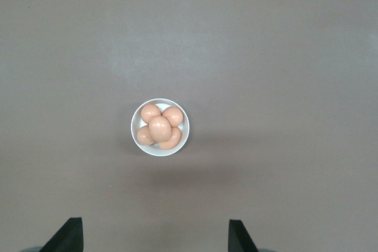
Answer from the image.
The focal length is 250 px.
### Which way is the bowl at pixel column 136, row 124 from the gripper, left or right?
left

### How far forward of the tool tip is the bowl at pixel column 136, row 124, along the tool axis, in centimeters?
36.9 cm

